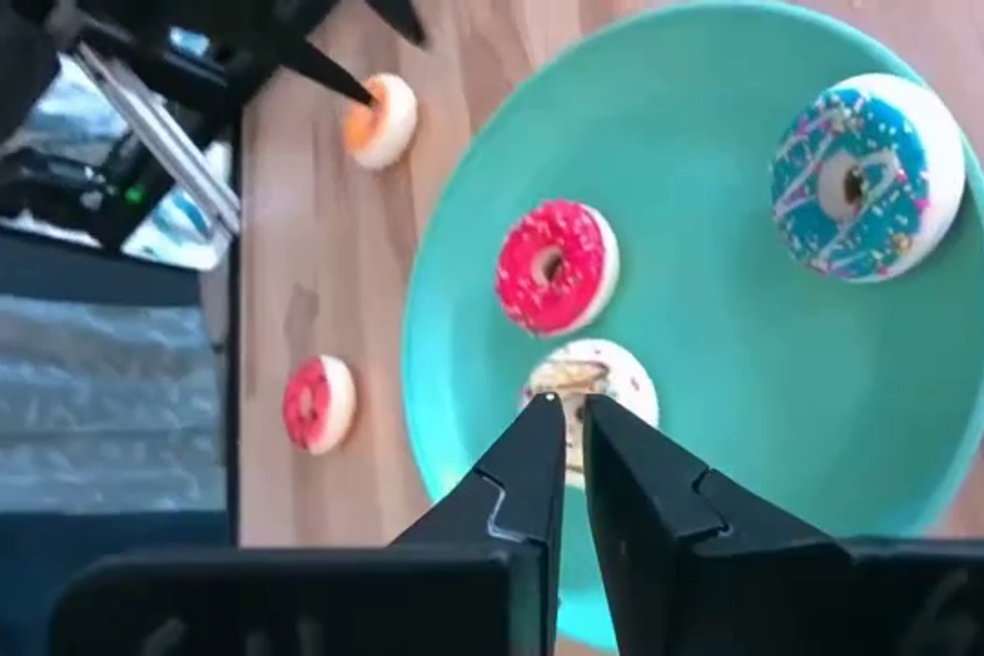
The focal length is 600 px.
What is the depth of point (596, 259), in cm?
19.9
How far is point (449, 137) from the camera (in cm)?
29.1
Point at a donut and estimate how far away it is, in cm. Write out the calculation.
Position in the image: (870, 155)
Endpoints: (829, 274), (906, 81)
Size in the image = √((906 - 829)² + (274 - 81)²) = 208 px
Physical size ≈ 4.6 cm
Distance from the camera = focal length × physical size / size in the image = 600 × 4.6 / 208 = 13.3 cm
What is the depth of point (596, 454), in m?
0.091
